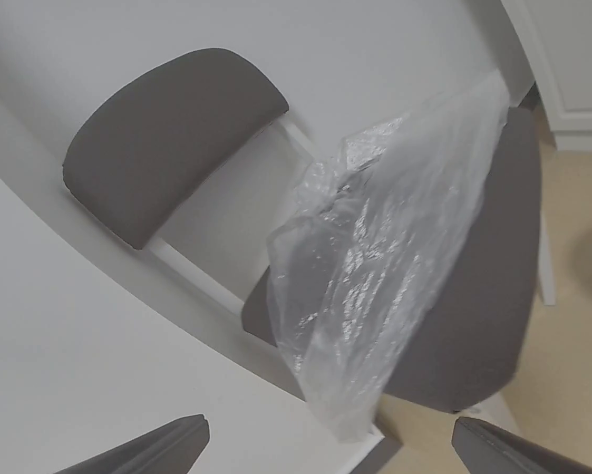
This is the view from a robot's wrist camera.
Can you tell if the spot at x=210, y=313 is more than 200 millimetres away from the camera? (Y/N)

Y

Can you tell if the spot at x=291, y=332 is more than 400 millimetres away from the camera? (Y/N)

N

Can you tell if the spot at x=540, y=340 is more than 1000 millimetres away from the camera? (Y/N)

N

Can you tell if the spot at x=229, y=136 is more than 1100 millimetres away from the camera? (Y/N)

N

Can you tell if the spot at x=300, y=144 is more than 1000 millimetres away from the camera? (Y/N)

N

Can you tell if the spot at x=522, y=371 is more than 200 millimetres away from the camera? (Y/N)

Y

